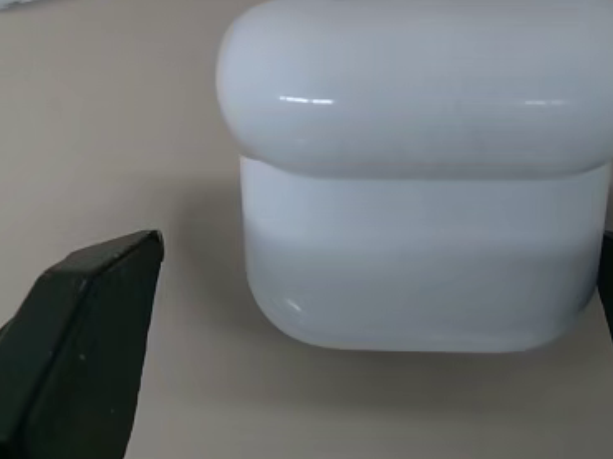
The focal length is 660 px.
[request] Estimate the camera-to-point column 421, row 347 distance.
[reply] 0.091 m
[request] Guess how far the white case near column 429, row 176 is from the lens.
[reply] 0.081 m
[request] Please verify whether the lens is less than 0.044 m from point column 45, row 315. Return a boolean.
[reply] False
